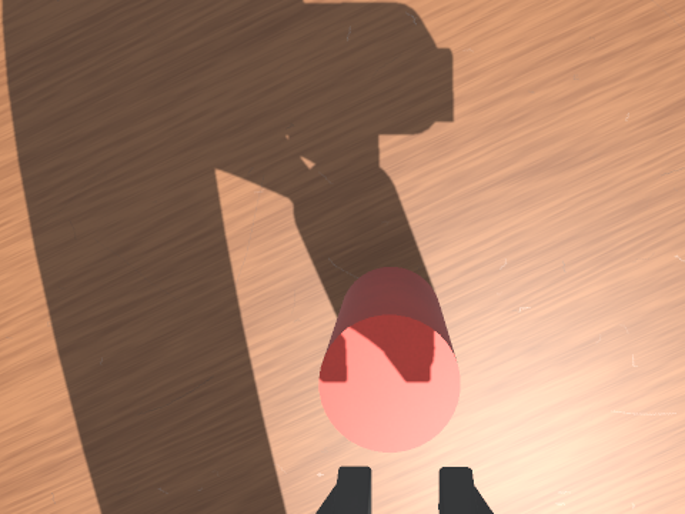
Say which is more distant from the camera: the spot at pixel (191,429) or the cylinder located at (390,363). spot at pixel (191,429)
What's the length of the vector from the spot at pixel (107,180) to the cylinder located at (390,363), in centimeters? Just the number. 13.1
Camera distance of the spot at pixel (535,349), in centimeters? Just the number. 27.1
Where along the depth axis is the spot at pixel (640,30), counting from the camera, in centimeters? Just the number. 25.5
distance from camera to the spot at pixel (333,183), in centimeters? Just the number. 26.8
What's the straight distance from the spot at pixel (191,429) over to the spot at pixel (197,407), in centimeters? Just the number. 0.8
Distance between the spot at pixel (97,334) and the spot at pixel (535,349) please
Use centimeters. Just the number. 15.0
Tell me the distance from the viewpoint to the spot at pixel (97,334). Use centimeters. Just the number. 28.0
